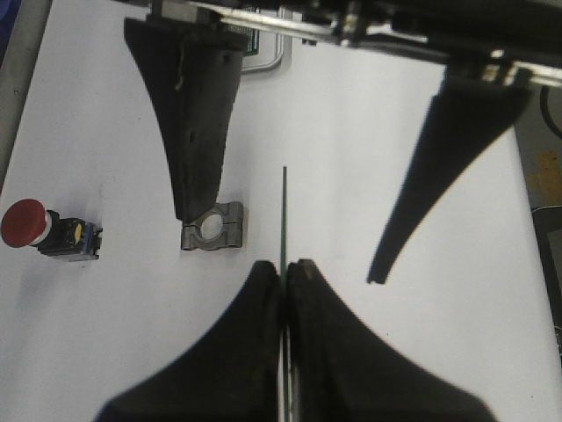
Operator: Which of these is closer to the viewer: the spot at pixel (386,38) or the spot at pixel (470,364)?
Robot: spot at pixel (386,38)
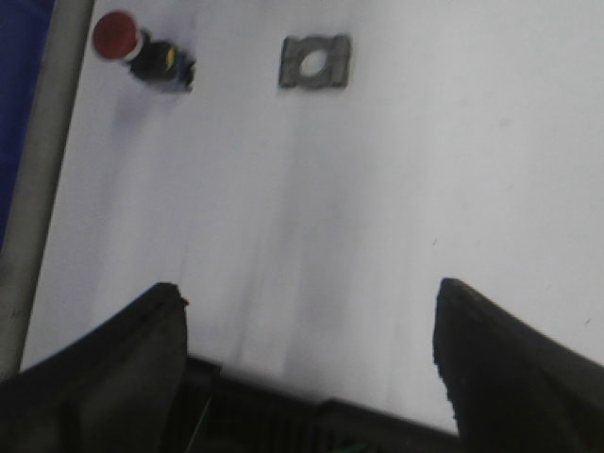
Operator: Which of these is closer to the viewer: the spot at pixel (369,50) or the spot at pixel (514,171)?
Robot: spot at pixel (514,171)
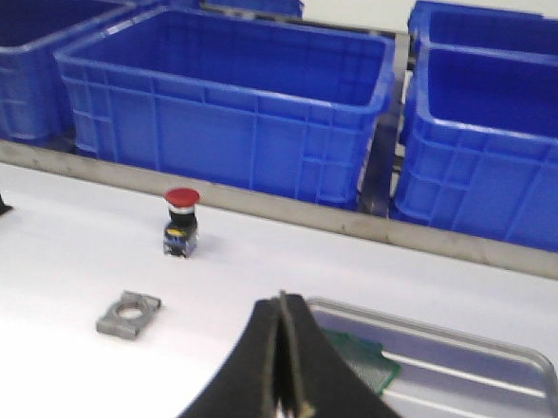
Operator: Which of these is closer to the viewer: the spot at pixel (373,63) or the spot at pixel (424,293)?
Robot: spot at pixel (424,293)
